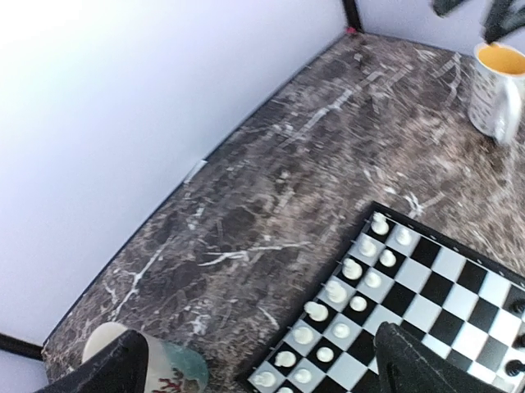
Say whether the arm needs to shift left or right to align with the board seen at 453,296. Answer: right
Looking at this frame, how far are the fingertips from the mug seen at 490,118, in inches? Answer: 16.6 inches
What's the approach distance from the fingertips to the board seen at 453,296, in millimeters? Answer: 112 millimeters
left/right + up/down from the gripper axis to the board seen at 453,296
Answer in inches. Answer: right 8.2 inches, down 4.2 inches
